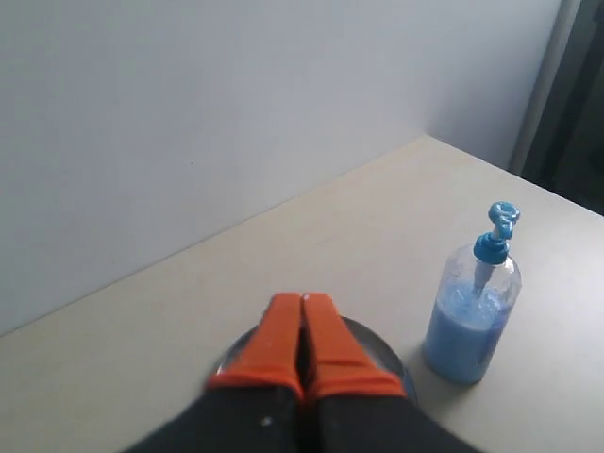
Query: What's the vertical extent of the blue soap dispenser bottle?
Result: 0.258 m
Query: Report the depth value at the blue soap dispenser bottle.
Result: 0.539 m
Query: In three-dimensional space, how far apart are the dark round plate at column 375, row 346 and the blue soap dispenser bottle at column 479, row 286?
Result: 0.187 m
